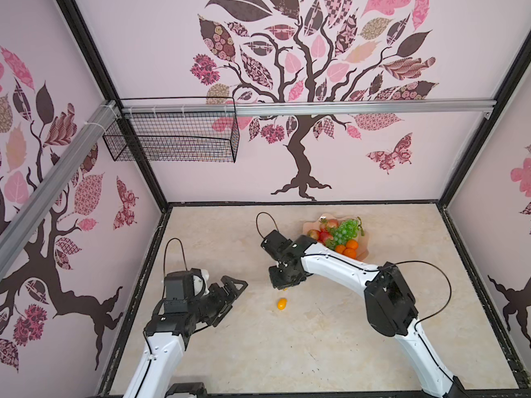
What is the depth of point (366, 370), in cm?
82.9
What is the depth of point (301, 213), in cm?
120.3
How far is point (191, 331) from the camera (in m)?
0.615
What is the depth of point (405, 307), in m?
0.604
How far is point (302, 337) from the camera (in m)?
0.888
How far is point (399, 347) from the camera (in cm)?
63.7
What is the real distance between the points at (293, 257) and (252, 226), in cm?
49.2
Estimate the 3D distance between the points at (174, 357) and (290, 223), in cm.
71.3
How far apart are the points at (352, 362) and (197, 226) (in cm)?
74.5
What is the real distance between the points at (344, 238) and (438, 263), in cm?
34.8
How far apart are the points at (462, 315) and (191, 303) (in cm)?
81.3
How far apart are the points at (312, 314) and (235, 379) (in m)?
0.286
